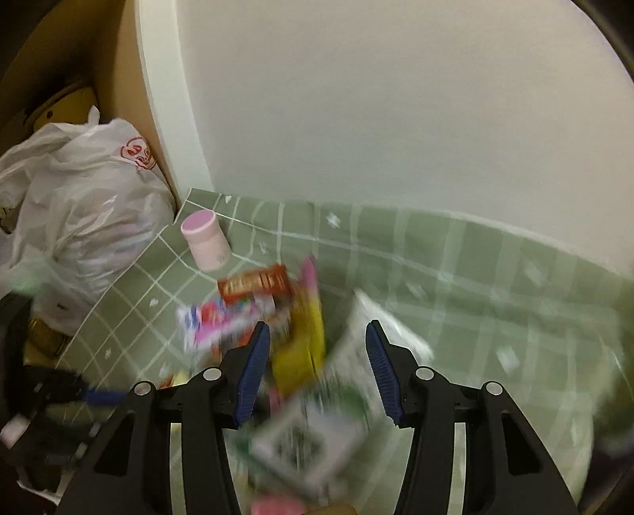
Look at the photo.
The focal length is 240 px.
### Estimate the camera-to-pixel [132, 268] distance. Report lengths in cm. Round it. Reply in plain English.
Pixel [132, 268] is at a depth of 26cm.

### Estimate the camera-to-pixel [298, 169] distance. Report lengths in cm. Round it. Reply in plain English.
Pixel [298, 169] is at a depth of 25cm.

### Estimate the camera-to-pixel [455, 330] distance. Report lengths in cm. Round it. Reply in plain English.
Pixel [455, 330] is at a depth of 18cm.

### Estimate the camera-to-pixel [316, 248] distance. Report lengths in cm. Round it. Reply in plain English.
Pixel [316, 248] is at a depth of 27cm.

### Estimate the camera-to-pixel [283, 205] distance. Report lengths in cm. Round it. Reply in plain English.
Pixel [283, 205] is at a depth of 29cm.

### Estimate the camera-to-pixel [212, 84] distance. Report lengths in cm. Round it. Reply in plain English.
Pixel [212, 84] is at a depth of 22cm.

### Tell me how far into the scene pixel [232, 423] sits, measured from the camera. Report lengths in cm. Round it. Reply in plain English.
Along the camera's viewing axis, pixel [232, 423] is 6cm out.

